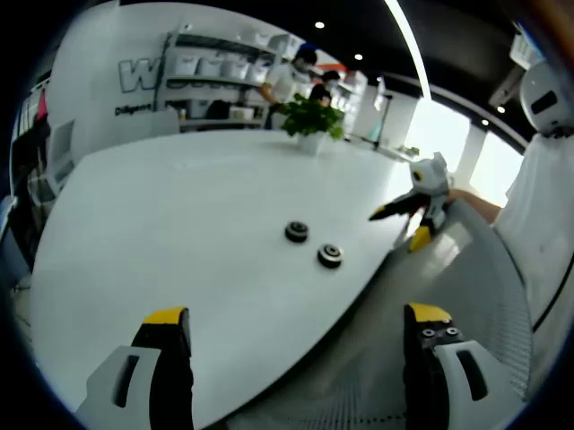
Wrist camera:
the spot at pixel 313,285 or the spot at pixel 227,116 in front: spot at pixel 313,285
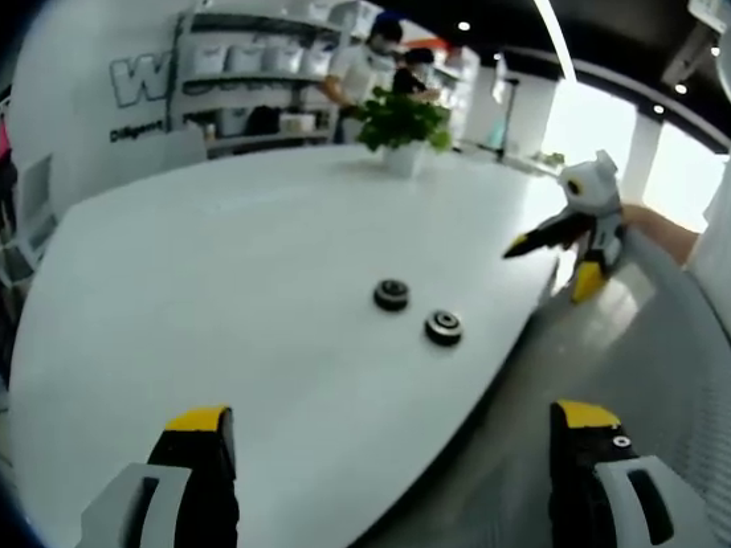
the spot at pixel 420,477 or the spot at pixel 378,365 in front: spot at pixel 420,477
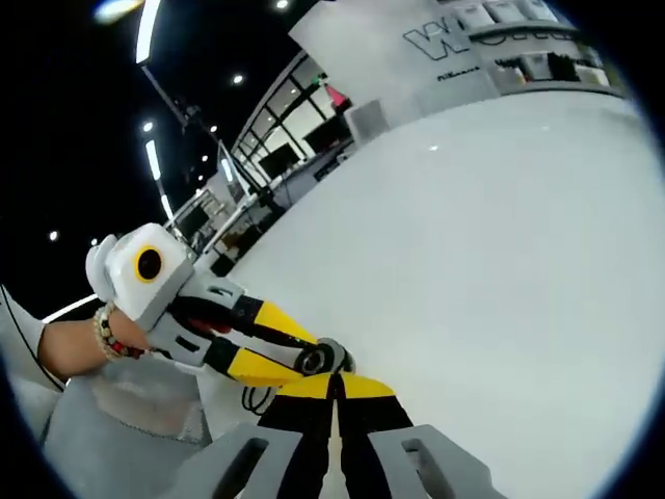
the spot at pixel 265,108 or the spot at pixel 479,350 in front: spot at pixel 479,350
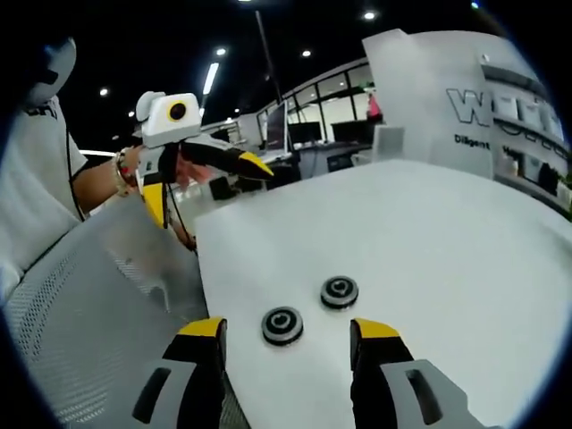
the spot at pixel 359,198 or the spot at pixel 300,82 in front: spot at pixel 359,198
